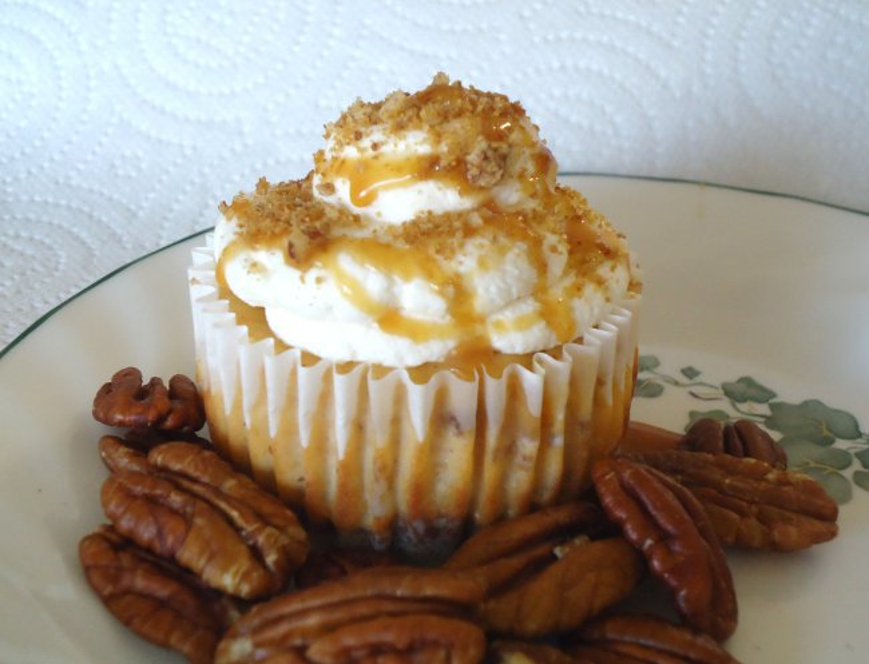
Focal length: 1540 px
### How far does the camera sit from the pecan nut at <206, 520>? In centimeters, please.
22 cm

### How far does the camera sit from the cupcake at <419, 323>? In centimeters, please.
22 cm

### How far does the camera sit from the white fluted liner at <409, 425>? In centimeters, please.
22 cm

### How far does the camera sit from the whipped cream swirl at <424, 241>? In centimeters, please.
22 cm

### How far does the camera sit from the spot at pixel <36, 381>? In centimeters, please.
25 cm

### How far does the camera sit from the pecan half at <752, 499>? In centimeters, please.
23 cm

